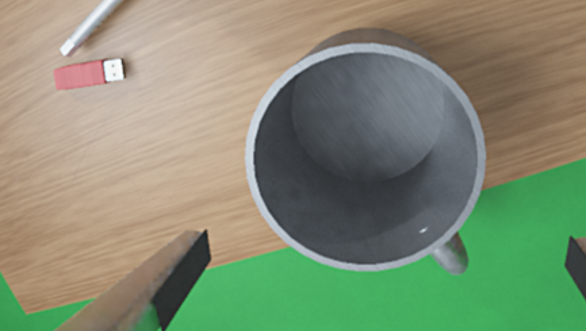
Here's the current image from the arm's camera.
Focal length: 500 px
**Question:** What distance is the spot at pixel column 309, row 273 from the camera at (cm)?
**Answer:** Approximately 31.4cm

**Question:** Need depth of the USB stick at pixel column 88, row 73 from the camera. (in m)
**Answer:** Approximately 0.282m

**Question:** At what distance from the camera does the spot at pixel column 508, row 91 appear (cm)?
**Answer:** Approximately 25.7cm

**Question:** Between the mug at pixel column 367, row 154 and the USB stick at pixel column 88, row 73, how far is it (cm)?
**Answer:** Approximately 17.5cm

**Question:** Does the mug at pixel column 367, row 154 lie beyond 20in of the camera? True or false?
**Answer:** False

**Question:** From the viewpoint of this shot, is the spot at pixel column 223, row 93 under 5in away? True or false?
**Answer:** False

